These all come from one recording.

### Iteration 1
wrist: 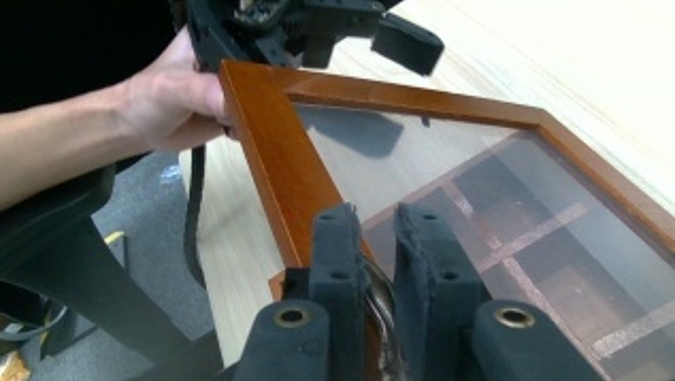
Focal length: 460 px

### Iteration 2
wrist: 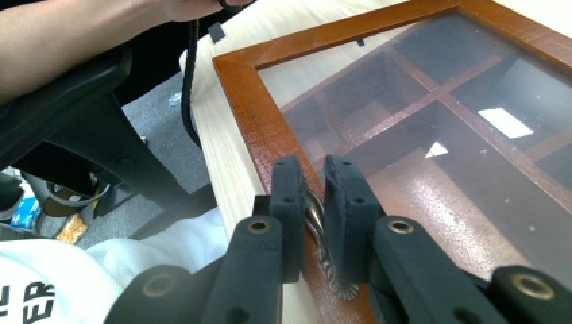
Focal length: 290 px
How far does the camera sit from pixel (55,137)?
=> approximately 376 mm
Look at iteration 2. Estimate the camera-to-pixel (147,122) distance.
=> approximately 1705 mm
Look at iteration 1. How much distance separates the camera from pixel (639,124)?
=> approximately 317 mm
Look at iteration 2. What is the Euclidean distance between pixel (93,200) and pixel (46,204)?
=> approximately 224 mm
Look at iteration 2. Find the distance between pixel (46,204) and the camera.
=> approximately 1442 mm
